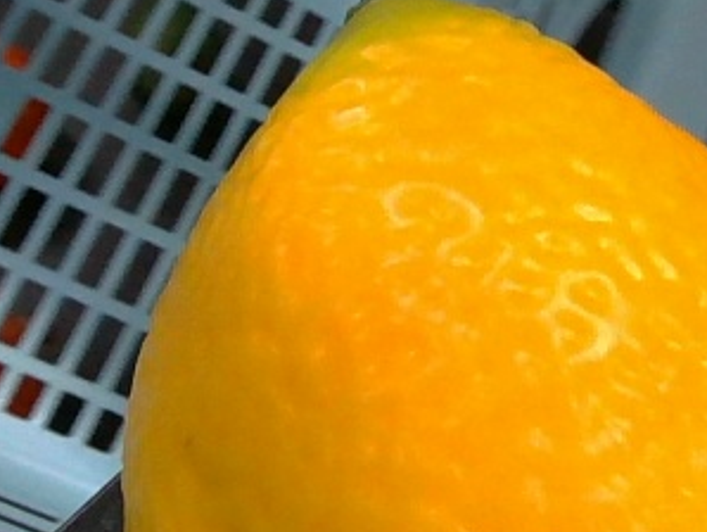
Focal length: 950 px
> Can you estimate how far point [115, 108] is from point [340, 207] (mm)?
284 mm
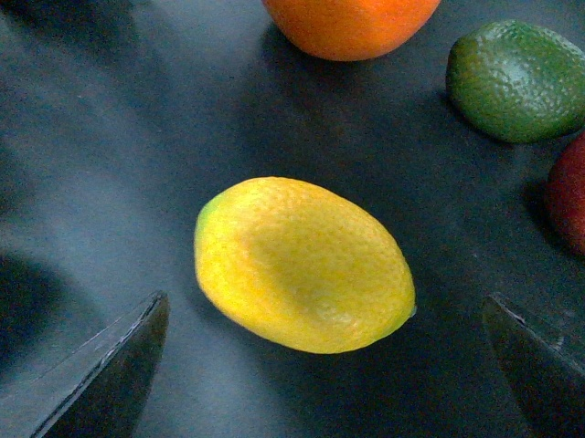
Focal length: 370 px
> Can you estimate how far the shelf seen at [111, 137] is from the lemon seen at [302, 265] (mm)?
123 mm
